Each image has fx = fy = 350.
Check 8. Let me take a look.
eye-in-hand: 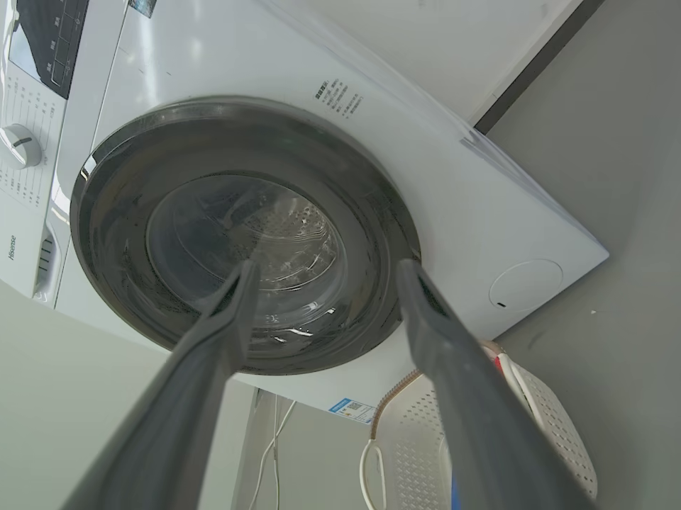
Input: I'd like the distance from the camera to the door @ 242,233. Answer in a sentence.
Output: The door @ 242,233 sits about 54.2 centimeters away.
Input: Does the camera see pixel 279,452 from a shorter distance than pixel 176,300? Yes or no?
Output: No.
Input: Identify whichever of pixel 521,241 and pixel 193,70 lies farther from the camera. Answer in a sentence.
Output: Pixel 521,241, it's more distant.
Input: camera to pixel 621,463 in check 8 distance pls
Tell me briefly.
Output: Estimated at 44.0 centimeters.
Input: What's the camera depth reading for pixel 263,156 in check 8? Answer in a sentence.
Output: It's roughly 39.4 centimeters from the lens.
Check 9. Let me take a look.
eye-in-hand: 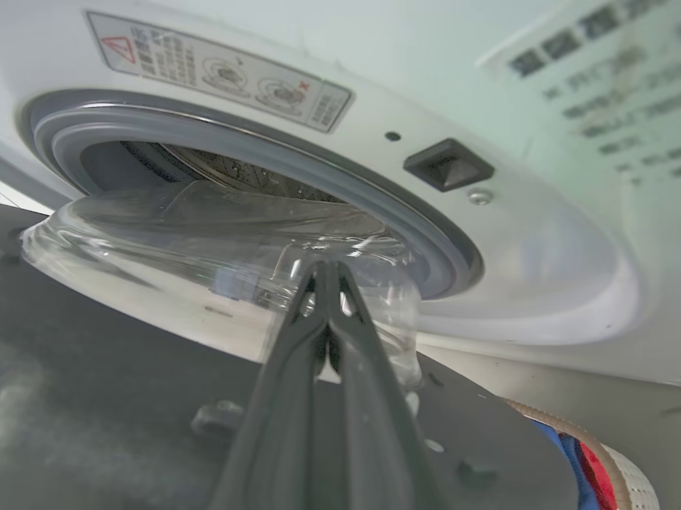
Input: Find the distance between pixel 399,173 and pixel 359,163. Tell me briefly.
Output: Estimated: 1.5 centimeters.
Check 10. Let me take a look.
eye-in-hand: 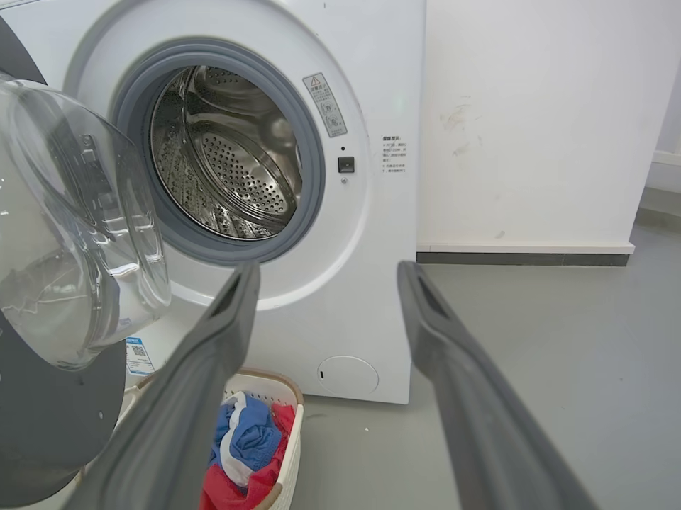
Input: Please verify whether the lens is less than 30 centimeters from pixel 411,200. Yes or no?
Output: No.
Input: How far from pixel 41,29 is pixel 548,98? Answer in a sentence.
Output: It's about 105.8 centimeters.
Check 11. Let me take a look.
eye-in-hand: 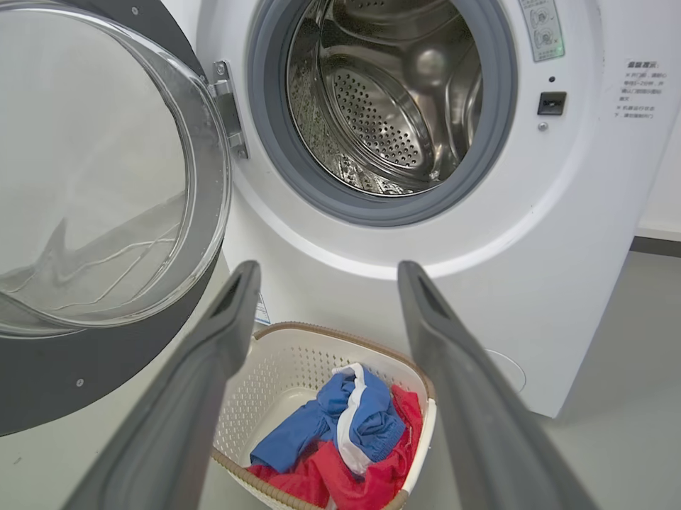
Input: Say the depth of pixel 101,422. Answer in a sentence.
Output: That's 63.8 centimeters.
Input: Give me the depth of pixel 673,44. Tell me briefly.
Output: 27.2 centimeters, roughly.
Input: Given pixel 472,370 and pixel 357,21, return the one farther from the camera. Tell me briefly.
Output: pixel 357,21
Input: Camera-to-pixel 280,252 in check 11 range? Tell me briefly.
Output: Depth: 61.0 centimeters.
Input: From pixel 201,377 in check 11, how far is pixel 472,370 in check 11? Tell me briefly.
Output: About 5.7 centimeters apart.
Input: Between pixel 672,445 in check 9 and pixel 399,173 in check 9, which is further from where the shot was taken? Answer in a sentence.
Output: I'd go with pixel 672,445 in check 9.
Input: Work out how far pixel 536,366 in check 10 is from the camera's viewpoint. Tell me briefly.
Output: Approximately 77.3 centimeters.
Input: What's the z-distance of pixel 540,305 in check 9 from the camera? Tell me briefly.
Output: 24.2 centimeters.
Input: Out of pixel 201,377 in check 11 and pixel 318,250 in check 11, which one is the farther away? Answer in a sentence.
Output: Pixel 318,250 in check 11 is the more distant one.
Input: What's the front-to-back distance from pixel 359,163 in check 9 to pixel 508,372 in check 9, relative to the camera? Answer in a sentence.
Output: My estimate is 38.0 centimeters.
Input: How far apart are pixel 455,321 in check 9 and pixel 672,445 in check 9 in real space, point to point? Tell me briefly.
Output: Just about 31.1 centimeters.
